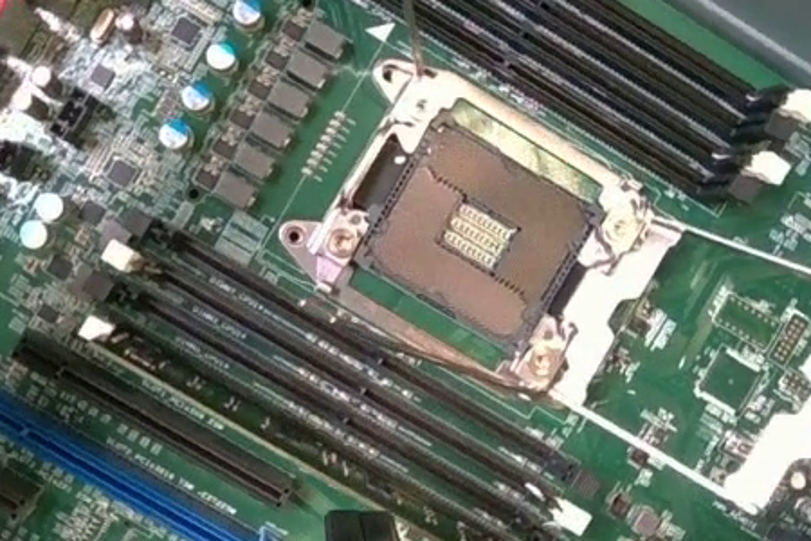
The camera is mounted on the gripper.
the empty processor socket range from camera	21.6 cm
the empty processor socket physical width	5.7 cm
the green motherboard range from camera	21.2 cm
